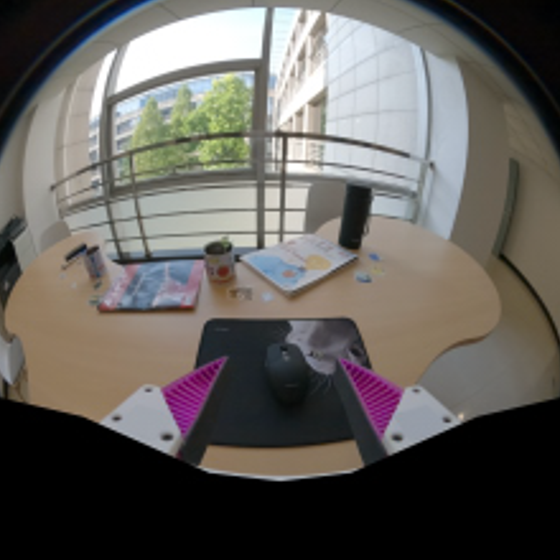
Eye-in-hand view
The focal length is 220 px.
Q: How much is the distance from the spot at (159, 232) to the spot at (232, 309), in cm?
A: About 179.2 centimeters.
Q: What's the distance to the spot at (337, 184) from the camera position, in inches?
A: About 52.8 inches.
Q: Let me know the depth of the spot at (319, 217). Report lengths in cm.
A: About 135.2 centimeters.
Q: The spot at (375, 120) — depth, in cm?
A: About 176.8 centimeters.
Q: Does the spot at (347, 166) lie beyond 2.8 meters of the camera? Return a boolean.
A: False
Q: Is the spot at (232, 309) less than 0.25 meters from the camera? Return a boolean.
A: False
